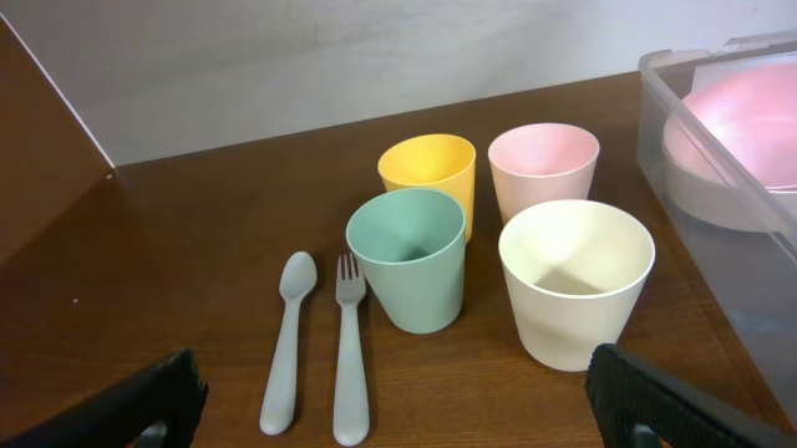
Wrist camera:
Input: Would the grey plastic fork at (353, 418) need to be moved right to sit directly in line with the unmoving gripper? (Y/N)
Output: Y
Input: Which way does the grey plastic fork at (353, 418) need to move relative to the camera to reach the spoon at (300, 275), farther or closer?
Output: farther
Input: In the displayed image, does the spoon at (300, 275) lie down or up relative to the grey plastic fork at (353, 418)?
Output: up
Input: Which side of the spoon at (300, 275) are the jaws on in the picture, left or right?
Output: right
